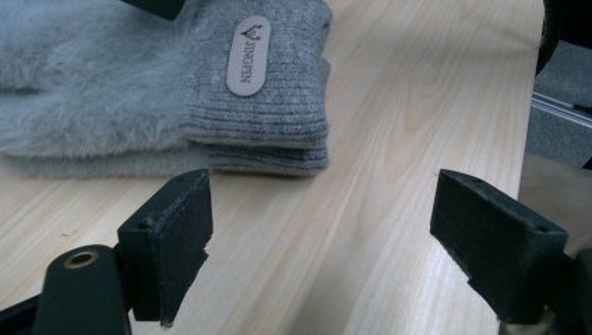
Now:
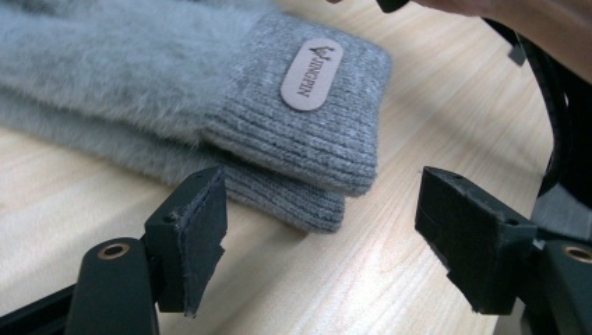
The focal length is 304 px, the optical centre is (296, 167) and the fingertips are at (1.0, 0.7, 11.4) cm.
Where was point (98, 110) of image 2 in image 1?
[109, 152]
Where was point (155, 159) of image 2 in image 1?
[162, 162]
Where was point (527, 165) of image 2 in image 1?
[516, 44]
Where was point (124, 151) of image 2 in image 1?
[139, 164]
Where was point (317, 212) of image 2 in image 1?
[302, 157]
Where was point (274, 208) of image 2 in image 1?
[267, 166]
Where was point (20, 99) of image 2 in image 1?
[59, 160]
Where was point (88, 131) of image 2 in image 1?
[110, 161]
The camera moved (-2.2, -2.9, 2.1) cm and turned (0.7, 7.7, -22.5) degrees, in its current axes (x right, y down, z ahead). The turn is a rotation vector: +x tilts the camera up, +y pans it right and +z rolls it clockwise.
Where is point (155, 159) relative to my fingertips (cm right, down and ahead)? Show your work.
Match in image 1: (162, 162)
Lens distortion: small
Corrected for the turn = (162, 162) rotated by (-0.7, -7.7, 22.5) degrees = (124, 103)
Shift in y = 103 − 159 = -56 px
Pixels from centre = 103 − 167 = -64 px
Depth = (focal length × move down − pixels from centre × move ahead) ÷ shift = (304 × (-2.9) − (-64) × 2.1) ÷ (-56) = (-881.6 − (-134.4)) ÷ (-56) = -747.2 ÷ (-56) = 13.3 cm
Right of the camera = (x − centre x) × depth ÷ focal length = (155 − 296) × 13.3 ÷ 304 = -6.2 cm
Down from the camera = (y − centre y) × depth ÷ focal length = (159 − 167) × 13.3 ÷ 304 = -0.4 cm
From the fingertips = (right, down, depth) − fingertips = (-6.2, -0.4, 13.3) − (1.0, 0.7, 11.4) = (-7.2, -1.1, 1.9) cm
Would the fingertips close on that exact spot? no
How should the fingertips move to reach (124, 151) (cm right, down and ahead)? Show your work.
Match in image 1: (139, 164)
Lens distortion: small
Corrected for the turn = (139, 164) rotated by (-0.7, -7.7, 22.5) degrees = (98, 94)
Shift in y = 94 − 151 = -57 px
Pixels from centre = 94 − 167 = -73 px
Depth = (focal length × move down − pixels from centre × move ahead) ÷ shift = (304 × (-2.9) − (-73) × 2.1) ÷ (-57) = (-881.6 − (-153.3)) ÷ (-57) = -728.3 ÷ (-57) = 12.8 cm
Right of the camera = (x − centre x) × depth ÷ focal length = (124 − 296) × 12.8 ÷ 304 = -7.2 cm
Down from the camera = (y − centre y) × depth ÷ focal length = (151 − 167) × 12.8 ÷ 304 = -0.7 cm
From the fingertips = (right, down, depth) − fingertips = (-7.2, -0.7, 12.8) − (1.0, 0.7, 11.4) = (-8.2, -1.4, 1.4) cm
Would the fingertips close on that exact spot? no
